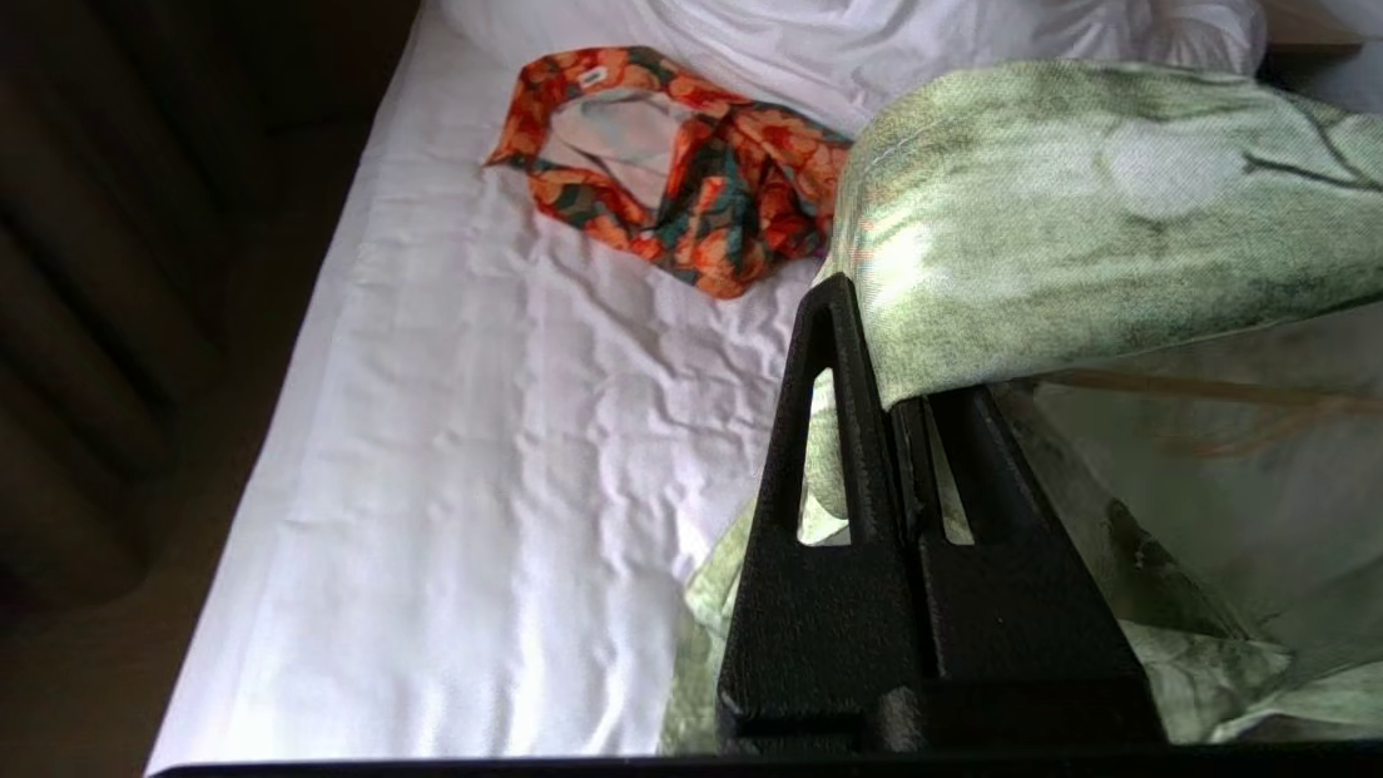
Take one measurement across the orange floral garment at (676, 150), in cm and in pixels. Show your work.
Actual size ≈ 20.4 cm
Endpoints: (633, 252), (707, 81)
Apparent size = sqrt((707 - 633)^2 + (252 - 81)^2) = 186 px
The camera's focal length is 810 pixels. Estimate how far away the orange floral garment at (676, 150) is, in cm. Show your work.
Distance = focal length * actual size / apparent size = 810 * 20.4 / 186 = 88.8 cm
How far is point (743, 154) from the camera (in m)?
0.83
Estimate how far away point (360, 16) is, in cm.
166.9
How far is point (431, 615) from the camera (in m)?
0.60
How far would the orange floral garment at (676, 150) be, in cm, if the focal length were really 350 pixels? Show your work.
Distance = focal length * actual size / apparent size = 350 * 20.4 / 186 = 38.4 cm
